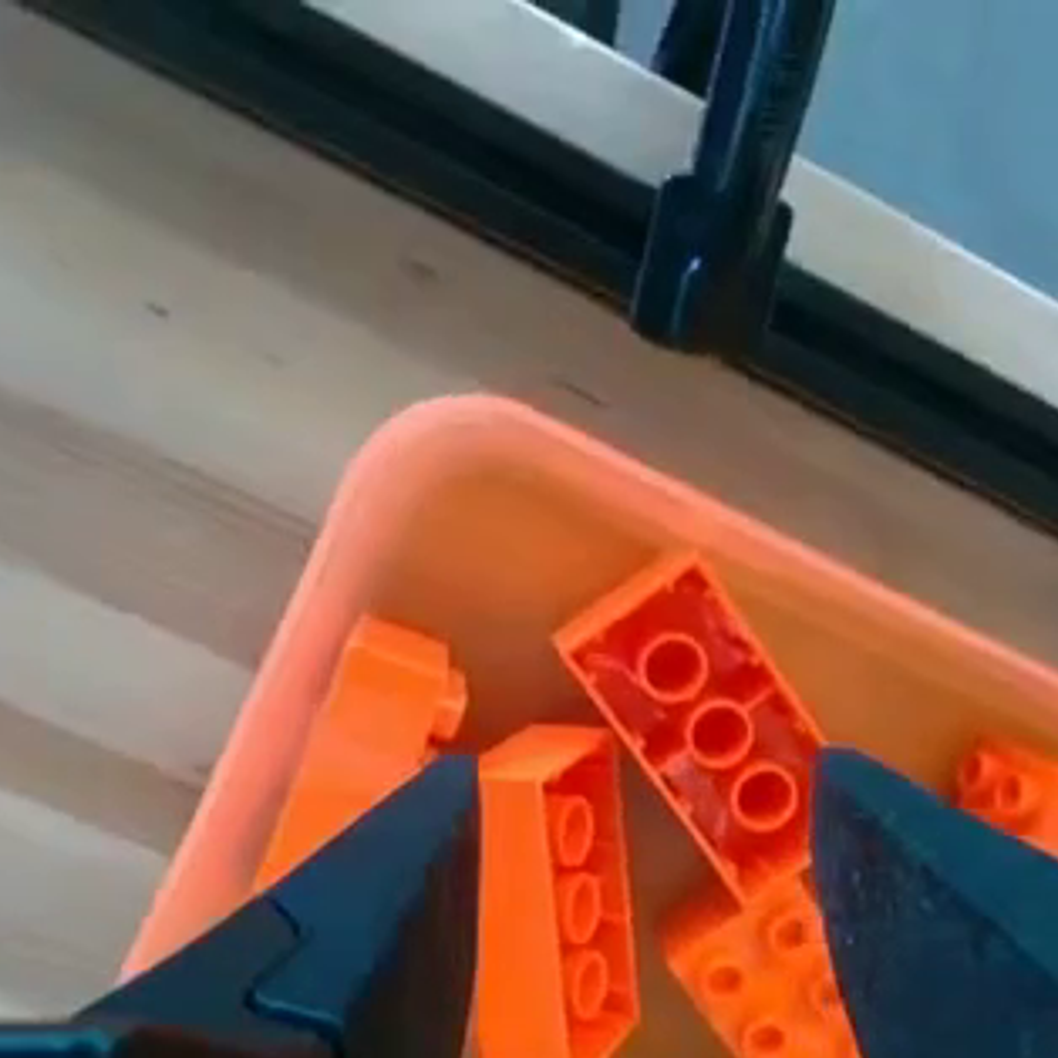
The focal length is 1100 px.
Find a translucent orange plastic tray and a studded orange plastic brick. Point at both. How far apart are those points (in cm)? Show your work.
Translucent orange plastic tray: pixel (500, 520), depth ≈ 22.3 cm
Studded orange plastic brick: pixel (662, 655), depth ≈ 21.1 cm
Difference across the image ≈ 4.2 cm
Depth difference = 22.3 - 21.1 = 1.2 cm
Total distance = √(difference across the image² + depth difference²) = √(4.2² + 1.2²) = 4.4 cm
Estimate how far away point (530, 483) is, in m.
0.222
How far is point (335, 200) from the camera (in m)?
0.214
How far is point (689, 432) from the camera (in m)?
0.227
